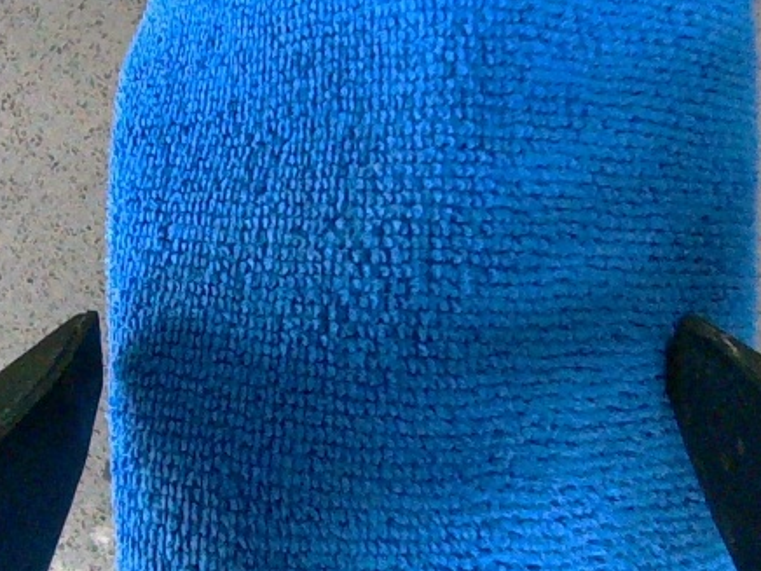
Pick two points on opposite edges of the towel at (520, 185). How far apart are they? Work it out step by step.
Physical span ≈ 10.1 cm
Endpoints: (110, 185), (758, 185)
Apparent span = 758 - 110 = 648 px
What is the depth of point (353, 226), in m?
0.091
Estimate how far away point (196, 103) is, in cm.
10.6
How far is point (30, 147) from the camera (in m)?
0.289
